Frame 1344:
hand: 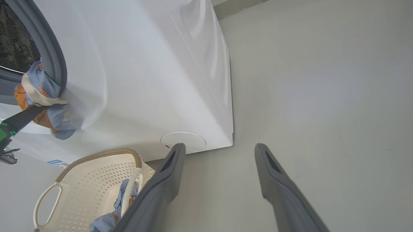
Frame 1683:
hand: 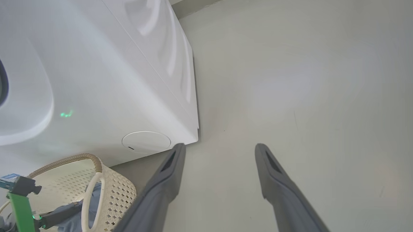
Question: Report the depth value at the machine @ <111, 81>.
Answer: From the viewpoint of this photo, the machine @ <111, 81> is 26.2 centimetres away.

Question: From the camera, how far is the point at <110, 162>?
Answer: The camera depth at the point at <110, 162> is 48.0 centimetres.

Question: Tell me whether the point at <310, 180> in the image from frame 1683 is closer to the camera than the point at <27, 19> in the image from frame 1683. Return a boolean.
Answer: False

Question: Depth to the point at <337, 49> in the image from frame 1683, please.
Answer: The range from the camera to the point at <337, 49> in the image from frame 1683 is 44.5 centimetres.

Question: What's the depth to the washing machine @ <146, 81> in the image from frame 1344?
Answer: The washing machine @ <146, 81> in the image from frame 1344 sits 27.0 centimetres from the camera.

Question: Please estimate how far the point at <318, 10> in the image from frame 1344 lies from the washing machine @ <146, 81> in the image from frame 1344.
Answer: The direct distance between the point at <318, 10> in the image from frame 1344 and the washing machine @ <146, 81> in the image from frame 1344 works out to 67.5 centimetres.

